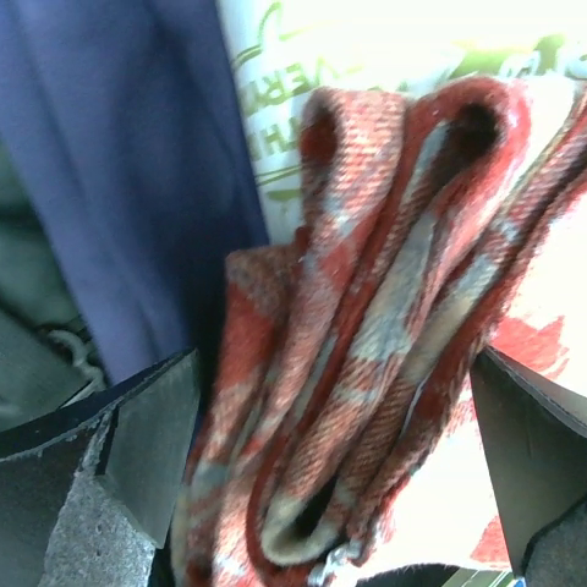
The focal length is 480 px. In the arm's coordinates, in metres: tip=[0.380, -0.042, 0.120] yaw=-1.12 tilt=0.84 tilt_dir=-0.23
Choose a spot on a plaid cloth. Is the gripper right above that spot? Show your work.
Plaid cloth: pixel (470, 225)
Spot straight below the gripper: (334, 355)
Gap right in the image: about 0.017 m
Gap up in the image: about 0.043 m
Image right, in the arm's axes = (cos(yaw), sin(yaw)) = (cos(-1.12), sin(-1.12)) = (0.436, -0.900)
Image up, in the arm's axes = (-sin(yaw), cos(yaw)) = (0.900, 0.436)
Move = gap right * image right + gap up * image up = 0.017 * (0.436, -0.900) + 0.043 * (0.900, 0.436) = (0.046, 0.003) m
Target = tip + move = (0.380, -0.042) + (0.046, 0.003) = (0.426, -0.039) m
Distance to move = sqrt(0.046^2 + 0.003^2) = 0.046 m
Lined up (within 0.02 m)? 0.046 >= 0.02, so no
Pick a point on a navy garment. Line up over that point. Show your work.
Navy garment: pixel (108, 98)
Spot straight below the gripper: (334, 355)
Gap right in the image: about -0.048 m
Gap up in the image: about 0.077 m
Image right, in the arm's axes = (cos(yaw), sin(yaw)) = (cos(-1.12), sin(-1.12)) = (0.436, -0.900)
Image up, in the arm's axes = (-sin(yaw), cos(yaw)) = (0.900, 0.436)
Move = gap right * image right + gap up * image up = -0.048 * (0.436, -0.900) + 0.077 * (0.900, 0.436) = (0.048, 0.077) m
Target = tip + move = (0.380, -0.042) + (0.048, 0.077) = (0.428, 0.035) m
Distance to move = sqrt(0.048^2 + 0.077^2) = 0.091 m
Already lined up (within 0.02 m)? 0.091 >= 0.02, so no
